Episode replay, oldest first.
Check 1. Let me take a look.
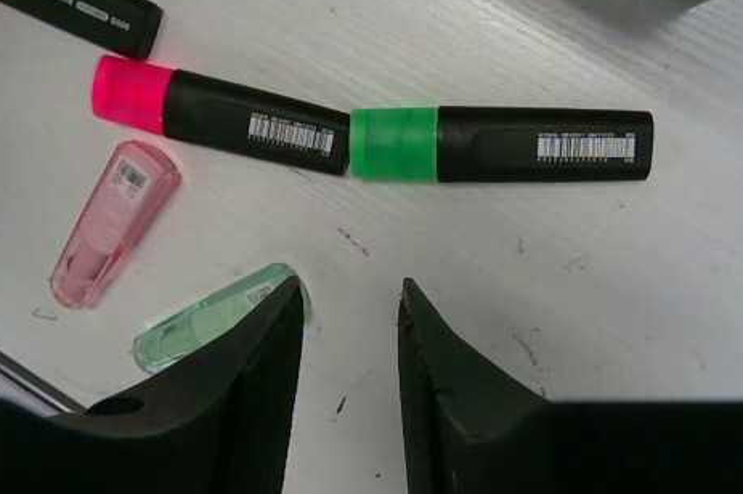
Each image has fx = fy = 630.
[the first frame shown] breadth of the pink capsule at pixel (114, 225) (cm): 2.6
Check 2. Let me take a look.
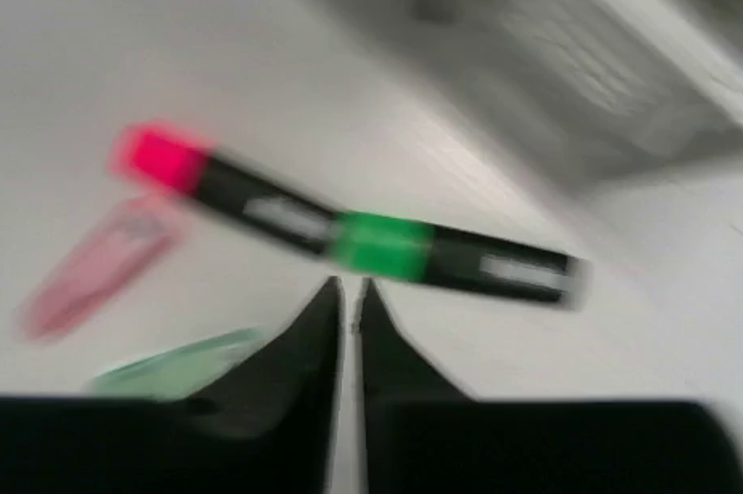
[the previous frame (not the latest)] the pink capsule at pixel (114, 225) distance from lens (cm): 26.0
